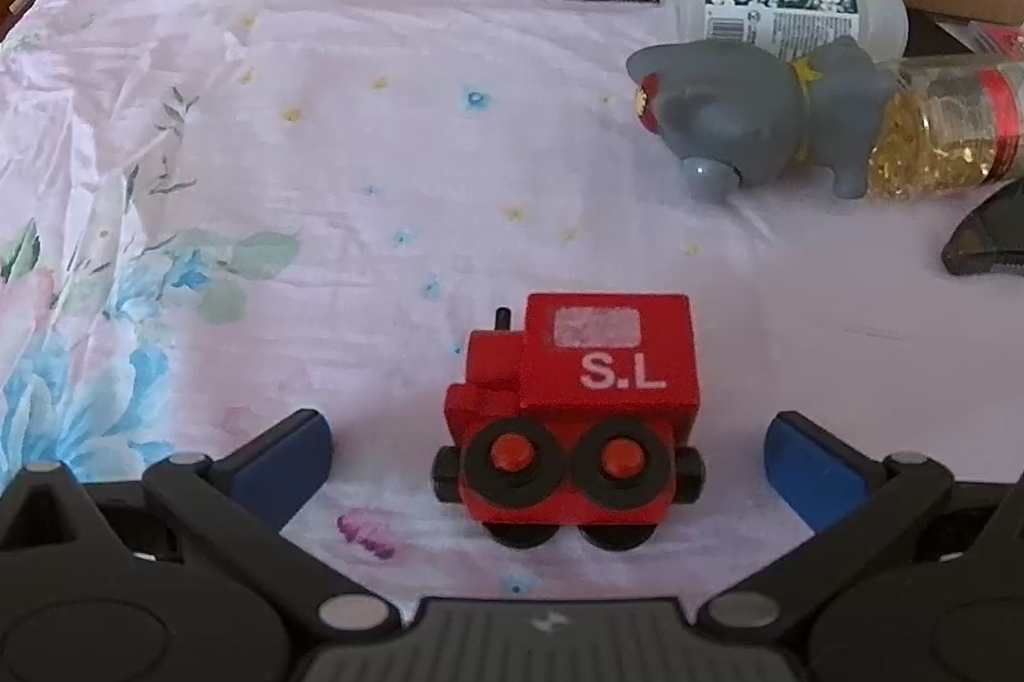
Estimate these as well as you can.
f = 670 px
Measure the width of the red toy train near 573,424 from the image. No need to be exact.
~5cm

